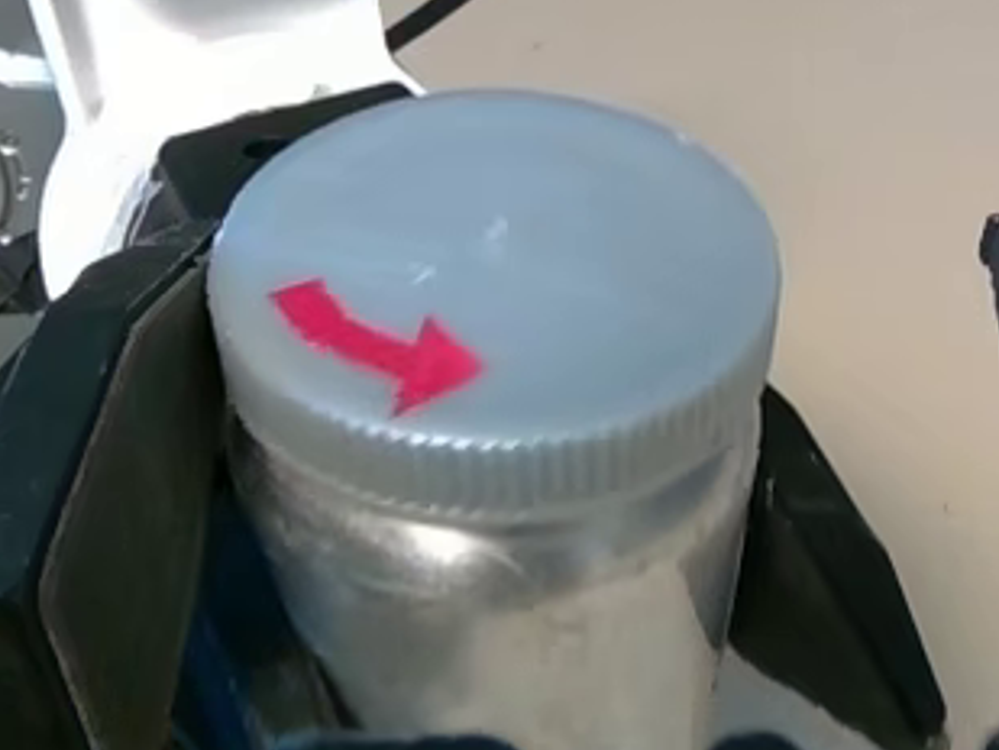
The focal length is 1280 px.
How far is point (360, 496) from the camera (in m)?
0.109
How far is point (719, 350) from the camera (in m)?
0.112
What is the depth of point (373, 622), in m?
0.119
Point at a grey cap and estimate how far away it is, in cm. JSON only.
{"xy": [493, 305], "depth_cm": 11.6}
